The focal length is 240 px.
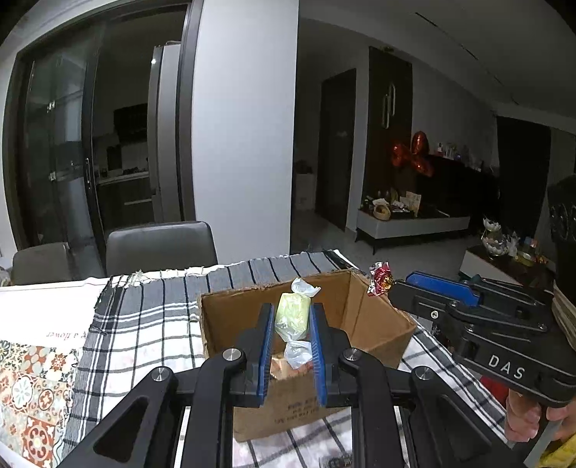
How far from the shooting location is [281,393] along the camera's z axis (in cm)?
18.0

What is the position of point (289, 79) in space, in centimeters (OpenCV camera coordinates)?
(0.5, -92.0, 119.3)

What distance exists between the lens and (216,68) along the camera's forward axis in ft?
3.431

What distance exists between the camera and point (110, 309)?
42.8 cm

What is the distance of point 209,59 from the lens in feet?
3.314

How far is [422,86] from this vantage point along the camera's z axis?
2.225 meters

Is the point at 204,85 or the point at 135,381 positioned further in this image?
the point at 204,85

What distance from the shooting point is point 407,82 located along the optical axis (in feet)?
7.058

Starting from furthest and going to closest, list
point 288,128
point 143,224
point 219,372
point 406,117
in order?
point 143,224 > point 406,117 > point 288,128 > point 219,372

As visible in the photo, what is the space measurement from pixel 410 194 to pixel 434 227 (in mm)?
556

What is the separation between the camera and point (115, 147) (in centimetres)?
265.6

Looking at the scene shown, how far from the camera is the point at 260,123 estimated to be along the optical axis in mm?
1251

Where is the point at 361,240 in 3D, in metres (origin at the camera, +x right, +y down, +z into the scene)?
(0.868, 0.069, 2.699)

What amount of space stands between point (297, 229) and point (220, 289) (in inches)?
97.16

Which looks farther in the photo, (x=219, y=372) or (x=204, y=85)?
(x=204, y=85)

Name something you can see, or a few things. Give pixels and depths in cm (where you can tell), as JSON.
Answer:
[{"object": "patterned mat", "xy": [21, 393]}, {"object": "pale green wrapped candy", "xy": [292, 315], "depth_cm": 12.7}, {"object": "open cardboard box", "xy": [375, 327], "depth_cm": 30.8}]

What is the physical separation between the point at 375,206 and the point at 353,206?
0.464 metres

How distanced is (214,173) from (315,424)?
4.196ft
